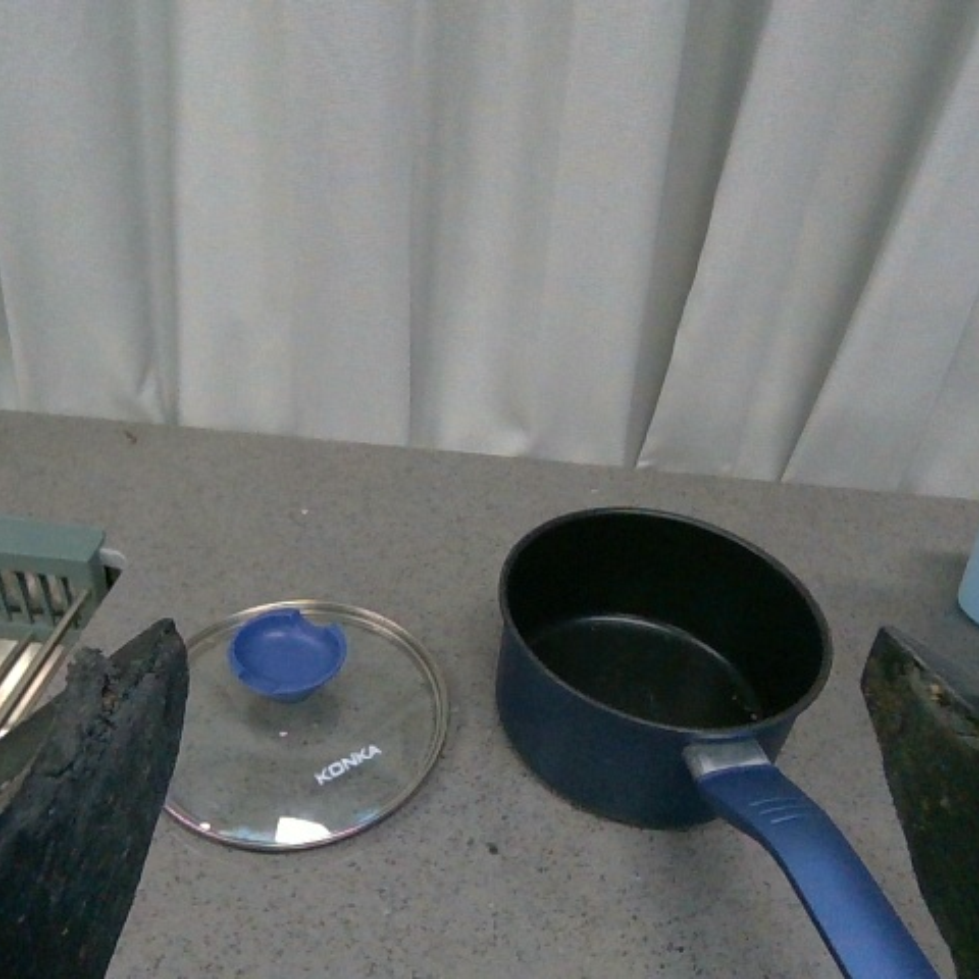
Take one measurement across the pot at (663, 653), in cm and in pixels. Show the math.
True span ≈ 13.5 cm
Edges: (685, 825), (819, 611)
Apparent span = √((819 − 685)² + (825 − 611)²) = 252 px
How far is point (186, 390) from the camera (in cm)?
70.8
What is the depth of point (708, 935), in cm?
36.5
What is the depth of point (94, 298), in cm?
65.9
